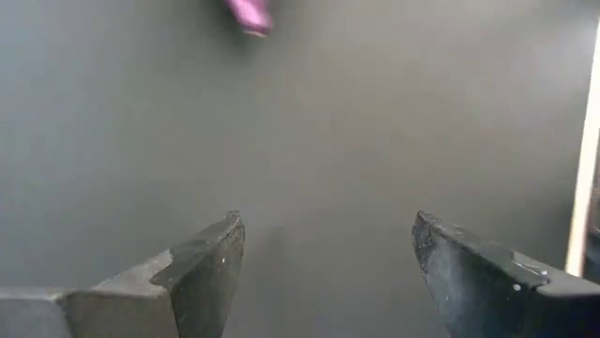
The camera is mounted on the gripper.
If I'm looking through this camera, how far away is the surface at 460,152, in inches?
10.6 inches
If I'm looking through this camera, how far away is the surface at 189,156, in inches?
7.4 inches
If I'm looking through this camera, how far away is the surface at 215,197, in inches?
7.5 inches
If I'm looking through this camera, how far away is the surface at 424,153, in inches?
10.0 inches
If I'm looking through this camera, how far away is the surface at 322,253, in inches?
8.2 inches
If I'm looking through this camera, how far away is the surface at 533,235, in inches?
11.2 inches
